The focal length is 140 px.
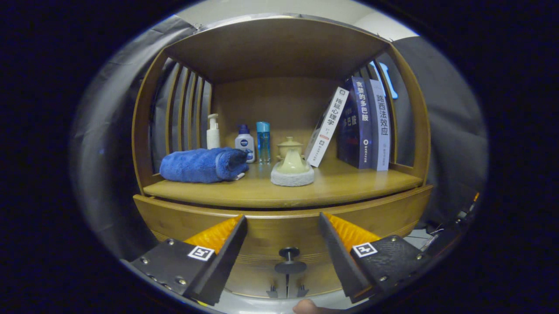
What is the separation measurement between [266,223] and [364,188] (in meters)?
0.151

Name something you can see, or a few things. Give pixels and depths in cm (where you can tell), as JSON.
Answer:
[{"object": "bamboo-coloured wooden drawer", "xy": [279, 229], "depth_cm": 14.3}, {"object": "rolled blue towel", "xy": [203, 165], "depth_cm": 21.6}, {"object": "white pump bottle", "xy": [213, 132], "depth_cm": 40.2}, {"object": "cabinet", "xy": [349, 181], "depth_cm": 22.7}, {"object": "pale green ceramic lidded jar", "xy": [290, 146]}, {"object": "blue cap", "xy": [243, 128], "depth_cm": 43.0}]

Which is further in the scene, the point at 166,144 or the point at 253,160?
the point at 253,160

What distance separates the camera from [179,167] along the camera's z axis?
21.2 centimetres

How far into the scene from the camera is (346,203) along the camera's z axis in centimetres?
17.0

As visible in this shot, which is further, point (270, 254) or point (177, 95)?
point (177, 95)

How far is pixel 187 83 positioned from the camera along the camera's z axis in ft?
0.913

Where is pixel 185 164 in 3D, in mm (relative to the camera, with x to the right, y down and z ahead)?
(-172, 4, 214)

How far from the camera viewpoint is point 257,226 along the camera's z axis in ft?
0.469

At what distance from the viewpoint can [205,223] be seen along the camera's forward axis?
0.473ft

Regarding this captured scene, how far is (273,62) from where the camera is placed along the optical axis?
0.338 metres

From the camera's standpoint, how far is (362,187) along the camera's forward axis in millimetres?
190

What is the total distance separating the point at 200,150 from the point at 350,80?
423mm

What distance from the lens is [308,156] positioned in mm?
360

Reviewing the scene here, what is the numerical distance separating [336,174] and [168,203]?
30.4 cm

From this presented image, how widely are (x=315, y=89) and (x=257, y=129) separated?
293 millimetres

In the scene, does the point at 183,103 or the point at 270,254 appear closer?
the point at 270,254

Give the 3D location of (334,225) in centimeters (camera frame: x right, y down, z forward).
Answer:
(4.9, 6.8, 11.6)
